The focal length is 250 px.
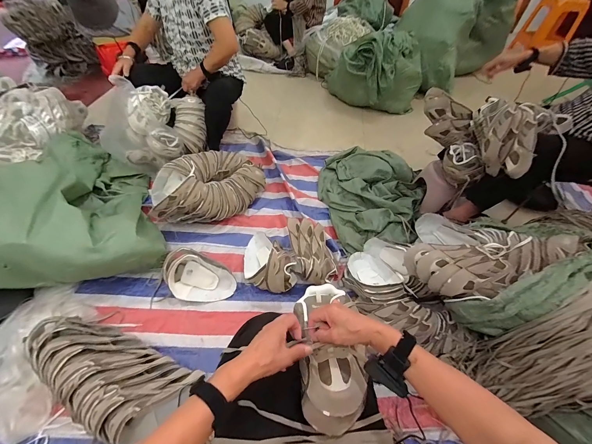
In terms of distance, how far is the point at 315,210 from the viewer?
121.8 centimetres

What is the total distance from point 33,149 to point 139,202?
581 mm

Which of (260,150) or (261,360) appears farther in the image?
(260,150)

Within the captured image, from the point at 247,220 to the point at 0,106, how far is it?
3.804 ft

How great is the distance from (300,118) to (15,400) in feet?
5.875

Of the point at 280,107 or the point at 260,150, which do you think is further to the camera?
the point at 280,107

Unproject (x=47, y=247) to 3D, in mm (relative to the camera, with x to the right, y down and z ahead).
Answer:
(-742, 75, 756)

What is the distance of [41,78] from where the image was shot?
191.3 cm

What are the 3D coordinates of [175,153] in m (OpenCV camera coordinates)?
(-0.562, -0.321, 1.188)

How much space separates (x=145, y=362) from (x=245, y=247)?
495 mm

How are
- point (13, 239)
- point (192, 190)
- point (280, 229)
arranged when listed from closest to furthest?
point (13, 239)
point (192, 190)
point (280, 229)

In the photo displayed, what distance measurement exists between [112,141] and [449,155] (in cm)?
147.0

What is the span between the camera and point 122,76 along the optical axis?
1.077 m

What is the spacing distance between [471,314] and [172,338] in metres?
0.881

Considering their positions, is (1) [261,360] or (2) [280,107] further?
(2) [280,107]

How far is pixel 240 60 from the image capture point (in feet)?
6.390

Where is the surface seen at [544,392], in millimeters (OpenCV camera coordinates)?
(556, 380, 566)

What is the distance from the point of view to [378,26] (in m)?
2.003

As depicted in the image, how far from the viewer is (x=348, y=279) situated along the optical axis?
3.036 ft

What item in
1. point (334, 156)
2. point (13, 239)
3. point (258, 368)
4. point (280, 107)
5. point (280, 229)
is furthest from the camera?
point (280, 107)

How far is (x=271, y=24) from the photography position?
1960mm

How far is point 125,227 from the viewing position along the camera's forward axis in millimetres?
882

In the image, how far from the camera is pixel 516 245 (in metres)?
0.751
